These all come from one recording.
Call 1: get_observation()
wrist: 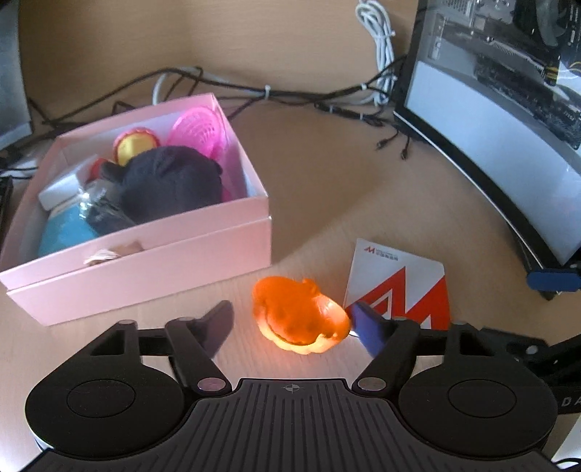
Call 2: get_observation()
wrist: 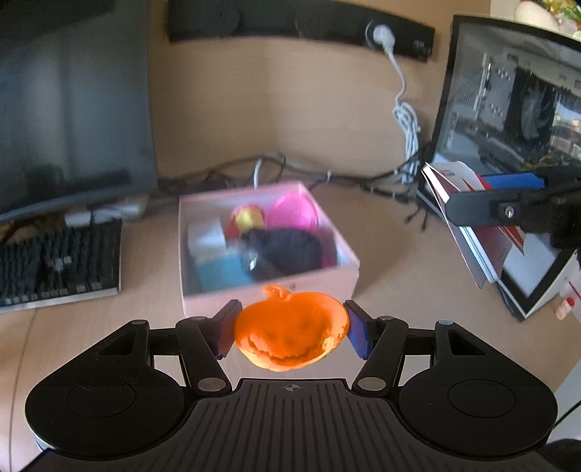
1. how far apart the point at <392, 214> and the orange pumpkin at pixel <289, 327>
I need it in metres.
approximately 0.441m
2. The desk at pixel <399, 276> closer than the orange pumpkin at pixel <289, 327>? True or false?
false
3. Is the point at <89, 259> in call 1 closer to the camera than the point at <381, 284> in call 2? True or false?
true
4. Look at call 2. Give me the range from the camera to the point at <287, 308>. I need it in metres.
approximately 0.134m
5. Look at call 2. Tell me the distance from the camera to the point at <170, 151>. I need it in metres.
approximately 0.457m
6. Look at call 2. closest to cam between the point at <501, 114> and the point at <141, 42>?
the point at <141, 42>
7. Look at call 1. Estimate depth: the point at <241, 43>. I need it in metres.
approximately 0.313m
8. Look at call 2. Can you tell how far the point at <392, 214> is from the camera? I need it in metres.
approximately 0.509m
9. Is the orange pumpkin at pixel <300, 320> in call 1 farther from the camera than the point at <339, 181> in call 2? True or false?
false
